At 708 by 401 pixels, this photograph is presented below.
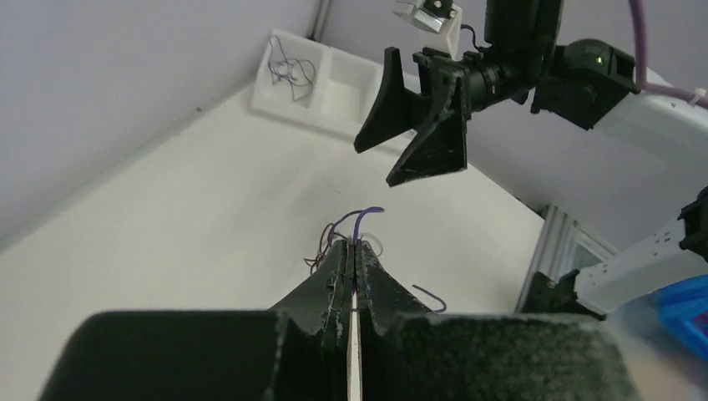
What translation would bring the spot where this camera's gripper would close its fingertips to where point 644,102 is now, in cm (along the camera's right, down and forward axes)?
(26.1, -11.1, 17.7)

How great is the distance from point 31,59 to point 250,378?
532 mm

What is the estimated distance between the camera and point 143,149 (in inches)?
23.68

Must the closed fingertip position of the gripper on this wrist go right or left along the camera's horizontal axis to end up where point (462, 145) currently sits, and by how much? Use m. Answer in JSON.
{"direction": "right", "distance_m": 0.102}

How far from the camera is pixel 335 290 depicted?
90mm

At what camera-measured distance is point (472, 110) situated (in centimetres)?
34.7

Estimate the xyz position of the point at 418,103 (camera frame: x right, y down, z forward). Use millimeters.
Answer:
(68, -116, 418)

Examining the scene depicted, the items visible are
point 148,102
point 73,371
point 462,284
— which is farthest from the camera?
point 462,284

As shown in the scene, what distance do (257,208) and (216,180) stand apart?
0.276 feet

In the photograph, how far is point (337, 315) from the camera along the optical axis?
0.244ft

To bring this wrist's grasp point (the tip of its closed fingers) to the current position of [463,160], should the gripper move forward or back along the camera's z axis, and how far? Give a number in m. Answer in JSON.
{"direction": "forward", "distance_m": 0.210}

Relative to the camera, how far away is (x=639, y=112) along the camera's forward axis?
0.333 metres

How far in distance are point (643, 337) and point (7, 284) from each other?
3.682ft

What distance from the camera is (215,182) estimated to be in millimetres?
616

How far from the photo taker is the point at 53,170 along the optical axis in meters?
0.506

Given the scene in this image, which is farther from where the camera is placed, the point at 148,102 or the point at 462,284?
the point at 462,284

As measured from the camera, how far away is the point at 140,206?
55.7cm

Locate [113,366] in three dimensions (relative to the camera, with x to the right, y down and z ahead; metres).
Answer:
(-0.021, 0.014, 0.030)

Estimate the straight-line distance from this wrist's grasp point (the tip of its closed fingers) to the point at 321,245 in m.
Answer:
0.485

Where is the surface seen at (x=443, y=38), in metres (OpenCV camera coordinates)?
(0.078, -0.154, 0.334)

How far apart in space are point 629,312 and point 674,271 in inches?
16.74

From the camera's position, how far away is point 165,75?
1.891ft

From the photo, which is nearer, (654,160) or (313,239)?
(313,239)

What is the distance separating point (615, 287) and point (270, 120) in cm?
64.9

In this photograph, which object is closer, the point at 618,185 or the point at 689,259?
the point at 689,259

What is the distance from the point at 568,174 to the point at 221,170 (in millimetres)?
733

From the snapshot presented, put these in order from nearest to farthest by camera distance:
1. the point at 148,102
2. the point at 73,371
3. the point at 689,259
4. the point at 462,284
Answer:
the point at 73,371
the point at 689,259
the point at 148,102
the point at 462,284
